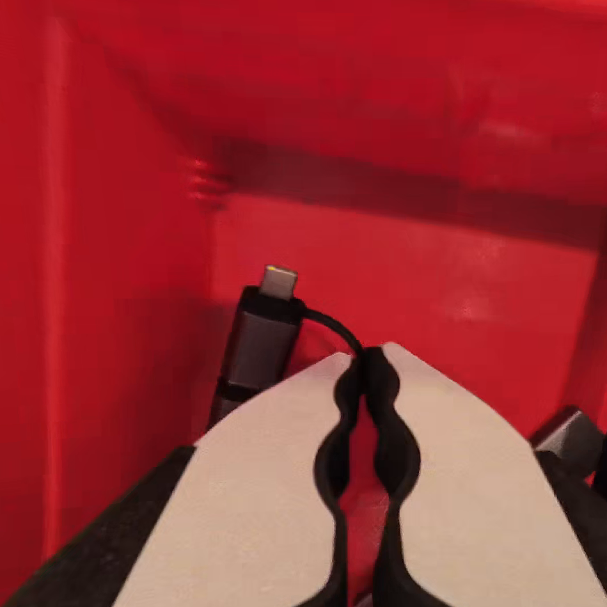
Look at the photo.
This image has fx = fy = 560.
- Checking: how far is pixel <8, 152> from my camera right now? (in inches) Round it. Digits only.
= 4
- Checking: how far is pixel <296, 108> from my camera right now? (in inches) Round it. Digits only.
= 5
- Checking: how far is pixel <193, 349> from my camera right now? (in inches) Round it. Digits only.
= 7
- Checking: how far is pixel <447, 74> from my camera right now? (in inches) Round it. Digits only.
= 4
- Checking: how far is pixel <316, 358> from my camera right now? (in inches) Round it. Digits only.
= 7
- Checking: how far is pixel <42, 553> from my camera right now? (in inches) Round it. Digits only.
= 5
